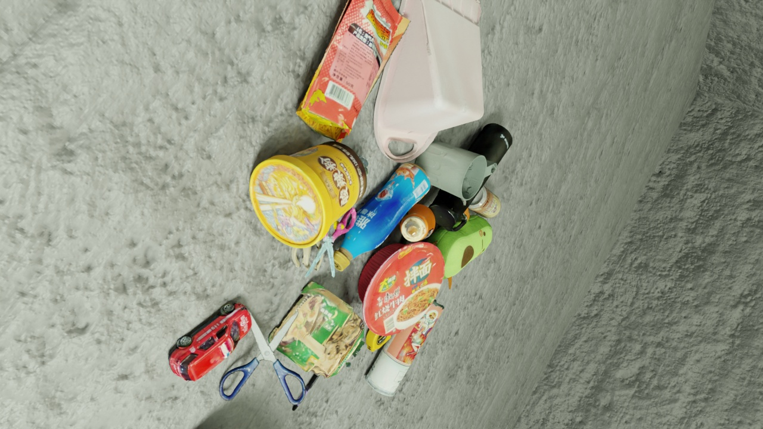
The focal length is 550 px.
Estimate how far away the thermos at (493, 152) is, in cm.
107.7
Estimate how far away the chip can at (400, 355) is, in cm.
113.3
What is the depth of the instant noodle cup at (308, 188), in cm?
70.5
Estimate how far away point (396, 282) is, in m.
0.971
